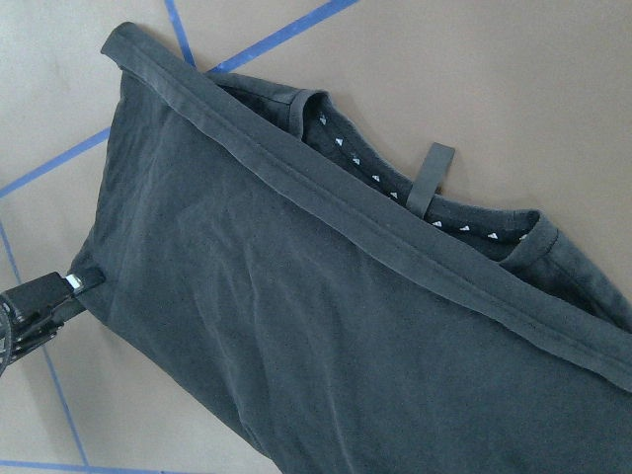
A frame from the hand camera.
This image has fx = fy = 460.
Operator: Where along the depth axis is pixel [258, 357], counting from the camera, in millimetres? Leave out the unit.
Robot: 429
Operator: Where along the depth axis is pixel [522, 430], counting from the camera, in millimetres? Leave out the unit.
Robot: 334
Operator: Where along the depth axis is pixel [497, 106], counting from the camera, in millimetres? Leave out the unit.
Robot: 299
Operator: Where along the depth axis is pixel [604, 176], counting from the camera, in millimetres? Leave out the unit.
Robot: 280
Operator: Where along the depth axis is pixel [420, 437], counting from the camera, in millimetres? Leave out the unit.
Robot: 373
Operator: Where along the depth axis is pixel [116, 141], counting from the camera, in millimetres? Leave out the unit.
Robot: 466
